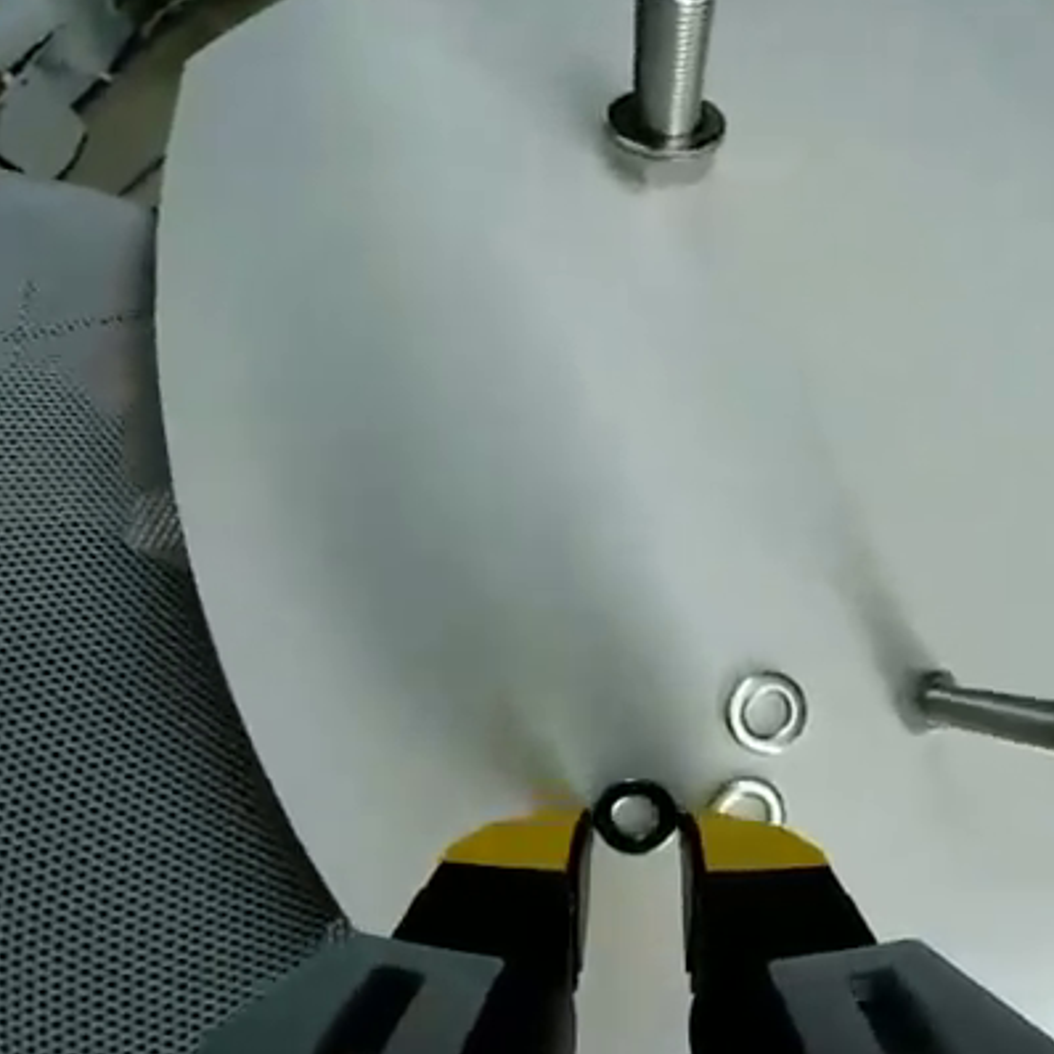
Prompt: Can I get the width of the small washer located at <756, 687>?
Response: It measures about 1.9 cm.

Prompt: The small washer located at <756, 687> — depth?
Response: The camera is 12.8 cm from the small washer located at <756, 687>.

